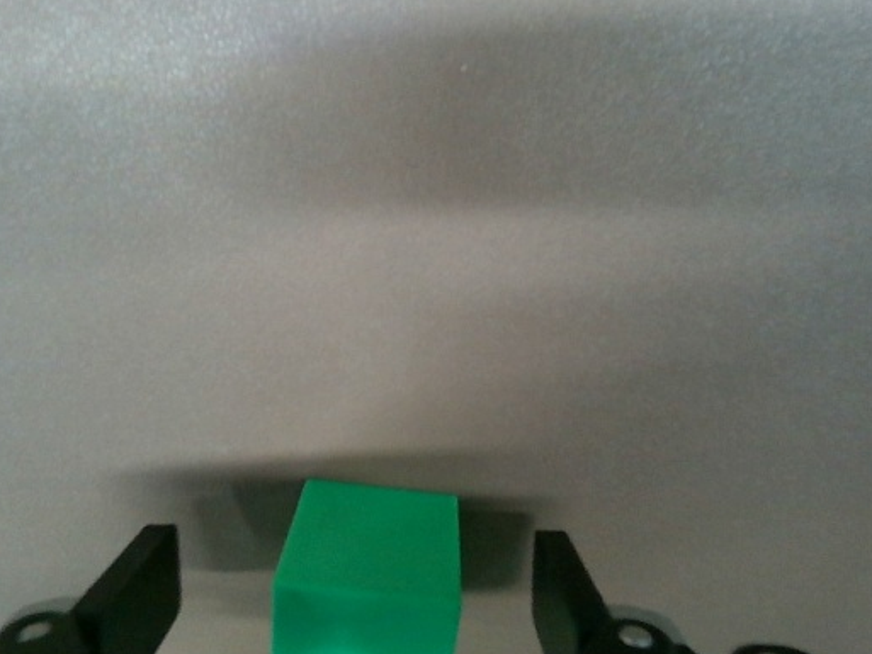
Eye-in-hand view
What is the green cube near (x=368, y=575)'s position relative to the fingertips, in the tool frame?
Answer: 5 mm right, 19 mm up and 38 mm back in the hand's frame.
